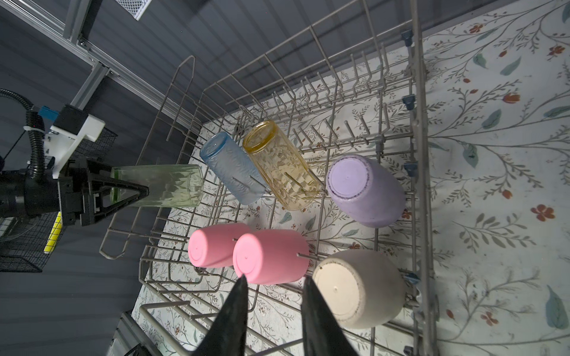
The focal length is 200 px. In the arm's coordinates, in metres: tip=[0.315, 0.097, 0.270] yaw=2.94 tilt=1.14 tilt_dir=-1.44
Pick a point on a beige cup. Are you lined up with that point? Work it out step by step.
Beige cup: at (359, 281)
Spot straight below the gripper: (353, 299)
Error right in the picture ≈ 0.008 m
Error up in the picture ≈ 0.013 m
Picture right, in the arm's axes = (cos(yaw), sin(yaw)) = (cos(2.94), sin(2.94)) = (-0.980, 0.200)
Picture up, in the arm's axes = (-sin(yaw), cos(yaw)) = (-0.200, -0.980)
Move = error right · picture right + error up · picture up = 0.008 · (-0.980, 0.200) + 0.013 · (-0.200, -0.980) = (-0.010, -0.011) m
Goal = tip + move = (0.315, 0.097) + (-0.010, -0.011) = (0.305, 0.086) m
Length of the move = √((-0.010)² + (-0.011)²) = 0.015 m
Lined up (within 0.02 m)? 0.015 < 0.02, so yes
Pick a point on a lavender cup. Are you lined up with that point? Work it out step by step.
Lavender cup: at (365, 189)
Spot straight below the gripper: (353, 299)
Error right in the picture ≈ 0.031 m
Error up in the picture ≈ 0.090 m
Picture right, in the arm's axes = (cos(yaw), sin(yaw)) = (cos(2.94), sin(2.94)) = (-0.980, 0.200)
Picture up, in the arm's axes = (-sin(yaw), cos(yaw)) = (-0.200, -0.980)
Move = error right · picture right + error up · picture up = 0.031 · (-0.980, 0.200) + 0.090 · (-0.200, -0.980) = (-0.048, -0.082) m
Goal = tip + move = (0.315, 0.097) + (-0.048, -0.082) = (0.267, 0.015) m
Length of the move = √((-0.048)² + (-0.082)²) = 0.095 m
Lined up (within 0.02 m)? 0.095 ≥ 0.02, so no
